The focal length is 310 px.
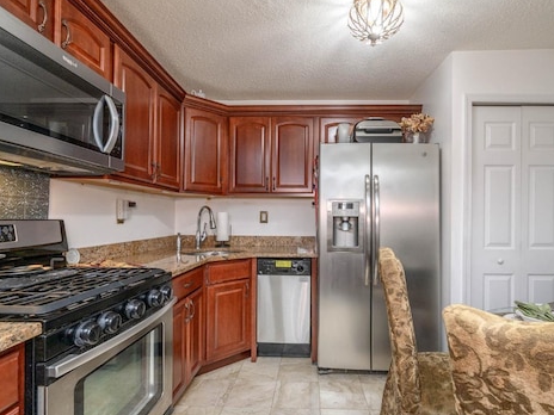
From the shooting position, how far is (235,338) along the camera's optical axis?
8.10 feet

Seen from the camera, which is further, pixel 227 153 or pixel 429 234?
pixel 227 153

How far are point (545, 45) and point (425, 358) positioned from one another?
88.1 inches

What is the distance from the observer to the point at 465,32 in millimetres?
1890

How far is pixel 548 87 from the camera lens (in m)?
2.04

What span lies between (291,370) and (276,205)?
1.54 metres

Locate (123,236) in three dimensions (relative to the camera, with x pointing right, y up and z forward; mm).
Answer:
(-1121, -222, 2362)

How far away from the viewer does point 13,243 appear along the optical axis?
1444 mm

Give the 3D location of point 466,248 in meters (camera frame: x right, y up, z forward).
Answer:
(1.33, -0.29, 2.03)

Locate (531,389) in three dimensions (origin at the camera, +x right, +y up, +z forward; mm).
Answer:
(436, -311, 478)

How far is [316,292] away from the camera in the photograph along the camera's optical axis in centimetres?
250

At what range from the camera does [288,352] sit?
8.42ft

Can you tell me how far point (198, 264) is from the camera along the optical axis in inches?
84.9

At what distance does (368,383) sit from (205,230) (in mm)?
2032

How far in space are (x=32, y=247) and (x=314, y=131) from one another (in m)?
2.20

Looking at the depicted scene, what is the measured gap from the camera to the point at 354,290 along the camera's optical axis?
2265 mm

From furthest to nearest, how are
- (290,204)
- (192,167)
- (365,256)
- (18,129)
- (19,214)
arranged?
(290,204), (192,167), (365,256), (19,214), (18,129)

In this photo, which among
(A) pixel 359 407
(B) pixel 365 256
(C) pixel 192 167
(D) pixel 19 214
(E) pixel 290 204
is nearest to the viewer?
(D) pixel 19 214

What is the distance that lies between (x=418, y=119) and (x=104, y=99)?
2.07m

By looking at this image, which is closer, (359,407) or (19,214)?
(19,214)

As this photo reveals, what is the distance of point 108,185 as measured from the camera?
7.02 ft

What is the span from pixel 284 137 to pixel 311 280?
1340 millimetres
